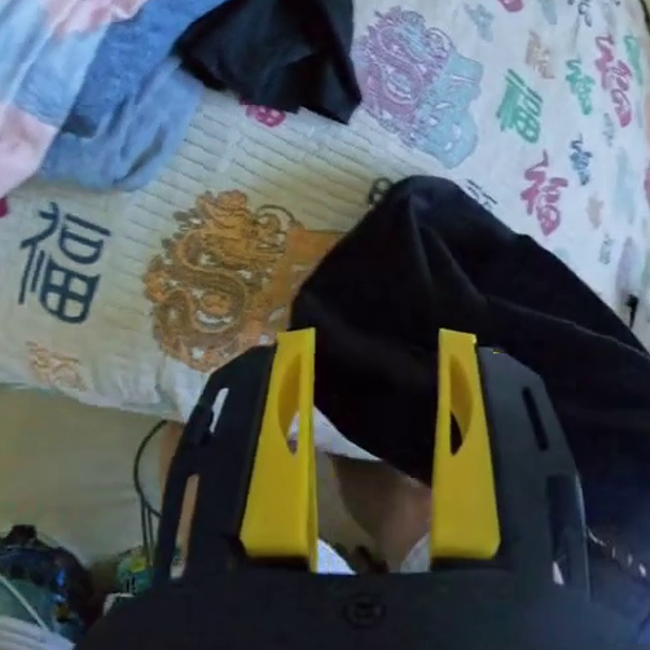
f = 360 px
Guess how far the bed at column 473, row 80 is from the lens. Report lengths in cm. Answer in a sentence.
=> The depth of the bed at column 473, row 80 is 36.6 cm.
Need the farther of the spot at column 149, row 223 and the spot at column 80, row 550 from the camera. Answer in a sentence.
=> Out of the spot at column 149, row 223 and the spot at column 80, row 550, the one further from the camera is the spot at column 80, row 550.
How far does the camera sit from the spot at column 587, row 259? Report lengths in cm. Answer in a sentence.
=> Looking through the camera, the spot at column 587, row 259 is about 53.2 cm away.
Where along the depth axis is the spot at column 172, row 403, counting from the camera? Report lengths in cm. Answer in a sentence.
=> The camera is separated from the spot at column 172, row 403 by 32.9 cm.
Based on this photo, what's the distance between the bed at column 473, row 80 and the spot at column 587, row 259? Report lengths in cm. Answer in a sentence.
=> distance from the bed at column 473, row 80 to the spot at column 587, row 259 is roughly 38.0 cm
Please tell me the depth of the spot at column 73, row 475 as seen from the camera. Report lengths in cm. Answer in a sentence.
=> In camera coordinates, the spot at column 73, row 475 has a depth of 71.6 cm.
